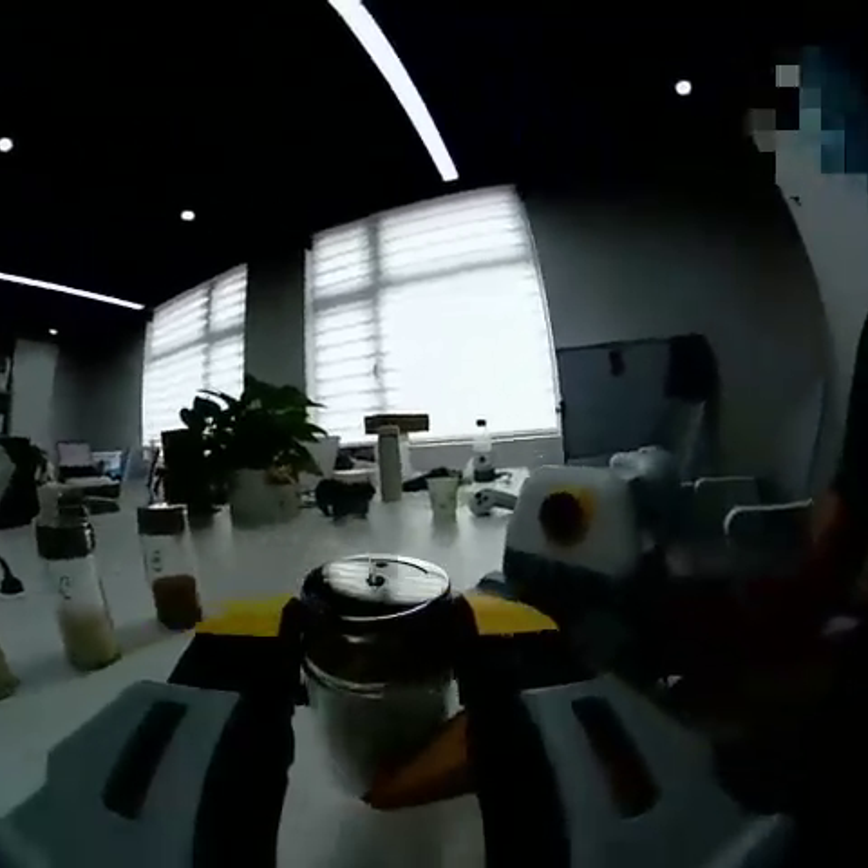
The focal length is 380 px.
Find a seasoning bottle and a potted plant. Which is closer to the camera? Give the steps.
Seasoning bottle: pixel (165, 543), depth ≈ 30.1 cm
Potted plant: pixel (254, 434), depth ≈ 91.0 cm
Comparison: 30.1 < 91.0
Closer to the camera: seasoning bottle
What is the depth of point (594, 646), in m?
0.12
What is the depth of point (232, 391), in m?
3.13
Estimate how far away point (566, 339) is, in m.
1.99
